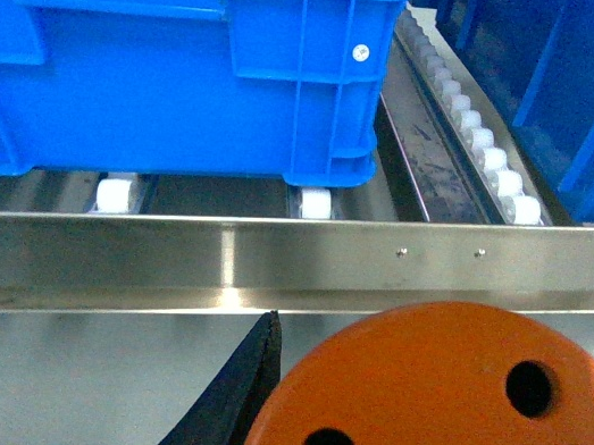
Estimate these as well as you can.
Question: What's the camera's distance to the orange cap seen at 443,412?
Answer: 0.062 metres

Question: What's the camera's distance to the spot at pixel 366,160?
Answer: 0.332 metres

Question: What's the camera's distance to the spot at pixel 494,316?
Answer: 0.066 metres

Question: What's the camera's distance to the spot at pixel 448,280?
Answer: 0.332 metres

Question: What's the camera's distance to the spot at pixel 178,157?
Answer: 0.315 metres

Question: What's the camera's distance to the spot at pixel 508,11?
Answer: 0.473 metres

